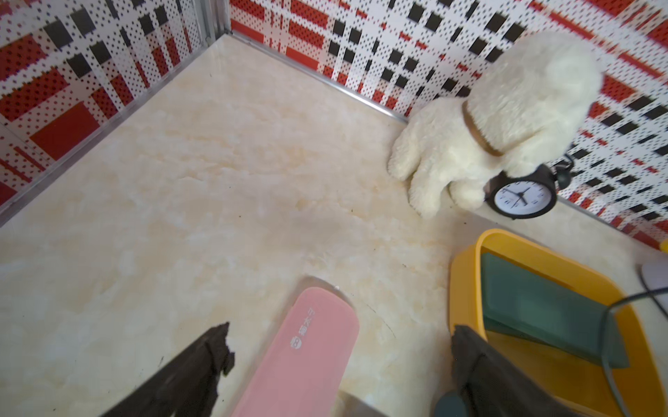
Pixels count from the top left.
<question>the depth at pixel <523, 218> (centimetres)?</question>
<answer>42.2 centimetres</answer>
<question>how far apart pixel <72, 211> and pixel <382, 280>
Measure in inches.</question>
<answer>13.5 inches</answer>
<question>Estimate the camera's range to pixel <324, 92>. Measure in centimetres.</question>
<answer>42.2 centimetres</answer>
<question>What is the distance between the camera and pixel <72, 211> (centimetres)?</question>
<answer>23.9 centimetres</answer>
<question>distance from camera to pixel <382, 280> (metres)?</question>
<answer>0.297 metres</answer>
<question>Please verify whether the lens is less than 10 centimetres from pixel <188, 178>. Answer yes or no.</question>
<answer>no</answer>
